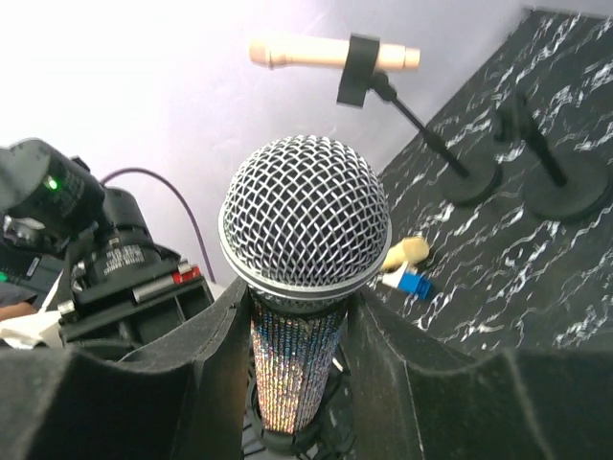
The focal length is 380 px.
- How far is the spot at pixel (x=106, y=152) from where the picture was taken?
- 77.6 cm
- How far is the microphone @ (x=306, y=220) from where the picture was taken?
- 9.4 cm
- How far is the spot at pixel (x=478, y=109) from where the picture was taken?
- 75.4 cm
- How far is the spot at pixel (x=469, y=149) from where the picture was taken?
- 72.4 cm
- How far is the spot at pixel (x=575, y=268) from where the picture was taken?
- 49.8 cm
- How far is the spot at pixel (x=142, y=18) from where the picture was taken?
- 65.9 cm
